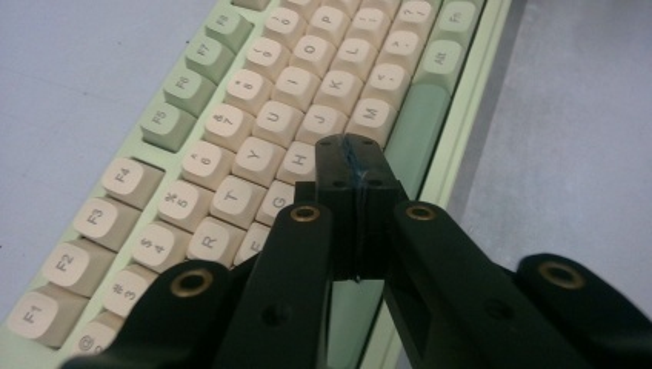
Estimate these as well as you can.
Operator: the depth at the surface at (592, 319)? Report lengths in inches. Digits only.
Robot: 2.1
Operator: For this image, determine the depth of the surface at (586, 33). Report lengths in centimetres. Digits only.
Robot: 16.7
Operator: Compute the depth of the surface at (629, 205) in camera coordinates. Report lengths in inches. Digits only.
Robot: 5.3
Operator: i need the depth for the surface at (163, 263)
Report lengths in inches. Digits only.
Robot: 4.8
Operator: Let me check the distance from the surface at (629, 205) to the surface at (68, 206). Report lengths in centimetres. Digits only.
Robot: 26.7
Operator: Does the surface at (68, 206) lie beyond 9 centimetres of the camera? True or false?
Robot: true
